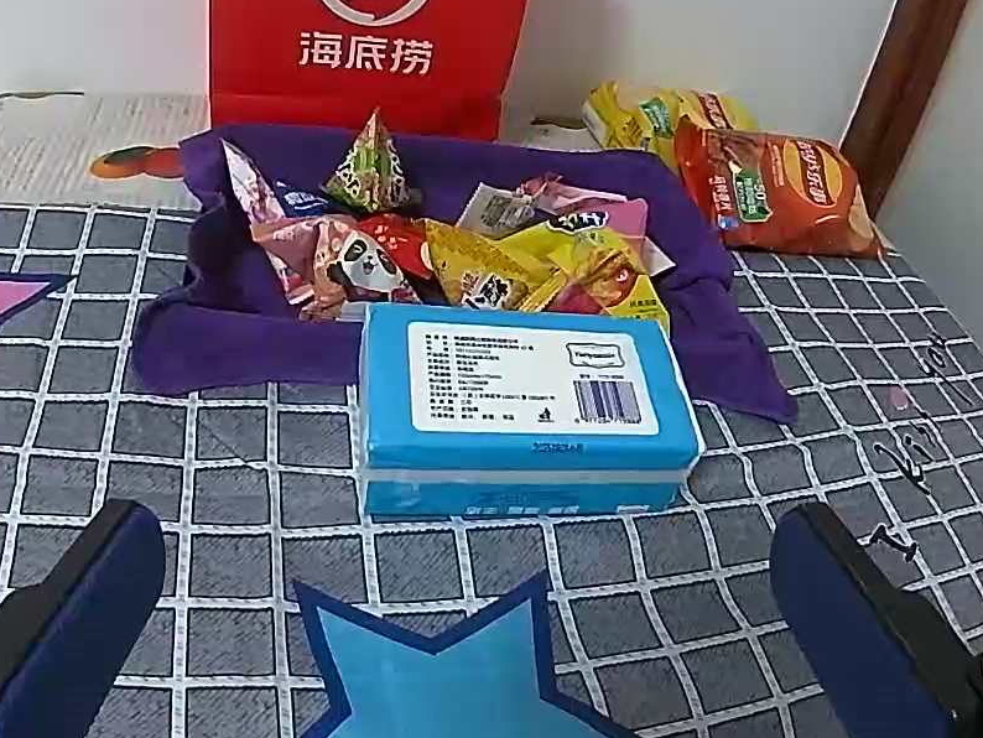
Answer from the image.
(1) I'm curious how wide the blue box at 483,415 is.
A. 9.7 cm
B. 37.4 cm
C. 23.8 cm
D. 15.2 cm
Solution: A
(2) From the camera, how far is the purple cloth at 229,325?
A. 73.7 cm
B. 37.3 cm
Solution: B
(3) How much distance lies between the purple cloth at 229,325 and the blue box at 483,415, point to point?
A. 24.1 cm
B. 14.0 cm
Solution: B
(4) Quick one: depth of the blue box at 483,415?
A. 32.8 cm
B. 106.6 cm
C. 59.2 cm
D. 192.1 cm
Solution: A
